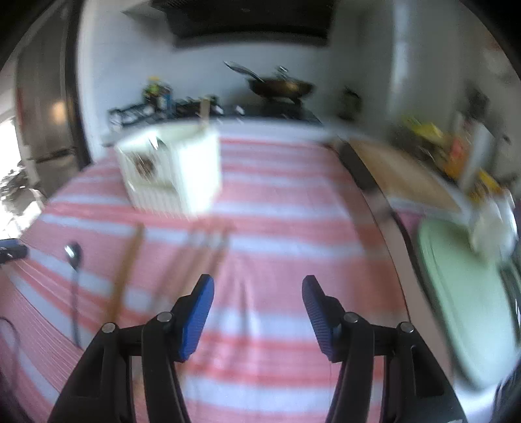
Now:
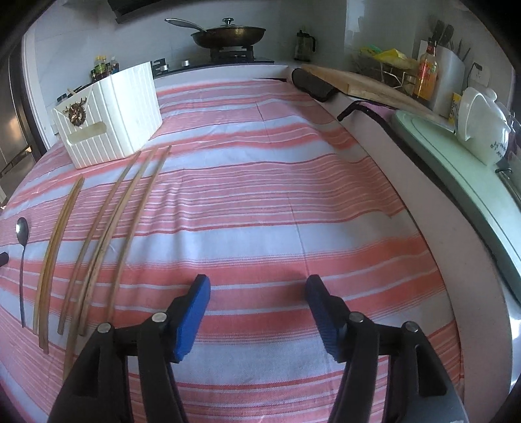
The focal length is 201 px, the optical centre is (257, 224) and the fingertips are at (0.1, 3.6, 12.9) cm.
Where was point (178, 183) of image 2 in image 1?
[243, 269]
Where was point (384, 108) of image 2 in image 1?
[412, 216]
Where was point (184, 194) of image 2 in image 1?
[248, 281]
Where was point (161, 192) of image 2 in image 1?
[228, 273]
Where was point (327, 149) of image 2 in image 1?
[360, 250]
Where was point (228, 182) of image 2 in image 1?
[283, 276]
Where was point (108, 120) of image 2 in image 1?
[178, 185]
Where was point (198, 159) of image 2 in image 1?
[259, 248]
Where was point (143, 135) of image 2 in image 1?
[205, 201]
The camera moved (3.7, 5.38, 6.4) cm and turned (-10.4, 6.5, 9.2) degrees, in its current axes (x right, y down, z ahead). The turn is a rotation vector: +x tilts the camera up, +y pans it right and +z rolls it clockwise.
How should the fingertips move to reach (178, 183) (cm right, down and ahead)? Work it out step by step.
Same point in image 1: (243, 269)
Lens distortion: small
With the camera's turn undone = (243, 269) rotated by (10.4, -6.5, -9.2) degrees = (225, 236)
Disparity in y = 236 - 183 = 53 px
Pixels from centre = 236 - 224 = 12 px
Depth = (focal length * move down - pixels from centre * move ahead) / disparity = (201 * 5.38 - 12 * 6.4) / 53 = (1081.38 - 76.8) / 53 = 1004.58 / 53 = 19.0 cm
Right of the camera: about -7.9 cm
Down from the camera: about -4.2 cm
From the fingertips = (right, down, depth) - fingertips = (-7.9, -4.2, 19.0) - (0.1, 3.6, 12.9) = (-8.0, -7.8, 6.1) cm
Would the fingertips close on that exact spot? no
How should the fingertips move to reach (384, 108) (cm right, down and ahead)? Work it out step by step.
Same point in image 1: (412, 216)
Lens distortion: too large to triangulate
Depth by eye: about 18.7 cm
Right of the camera: about 16.3 cm
Down from the camera: about -15.0 cm
From the fingertips = (right, down, depth) - fingertips = (16.3, -15.0, 18.7) - (0.1, 3.6, 12.9) = (16.2, -18.6, 5.8) cm
Would the fingertips close on that exact spot? no
